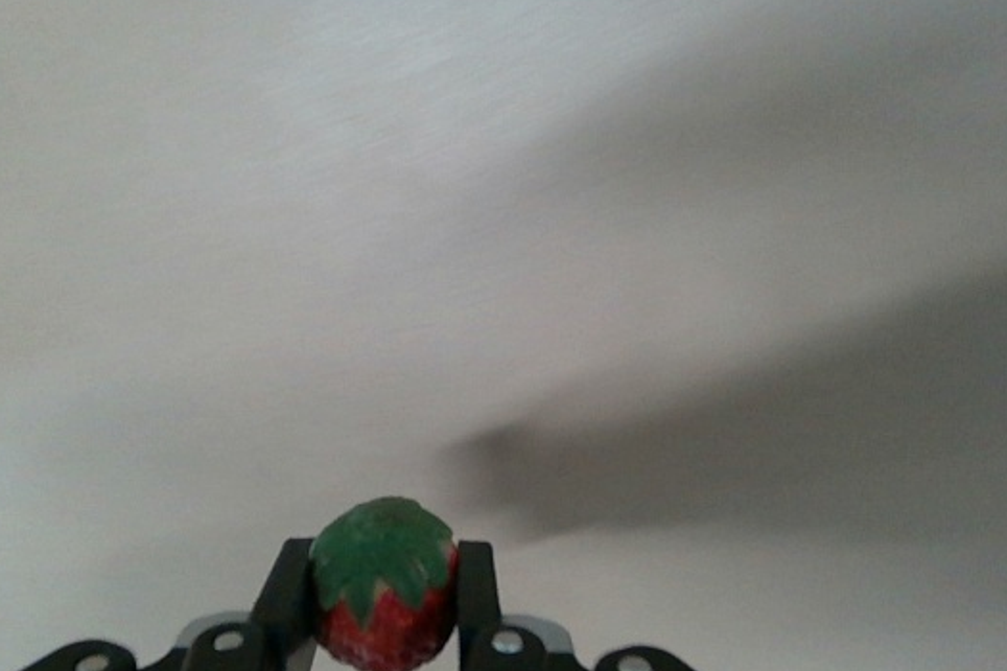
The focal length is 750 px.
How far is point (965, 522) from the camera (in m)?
0.168
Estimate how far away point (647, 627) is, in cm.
20.1
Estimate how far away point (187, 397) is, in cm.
23.2
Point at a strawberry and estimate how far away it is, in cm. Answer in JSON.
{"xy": [386, 556], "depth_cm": 13.7}
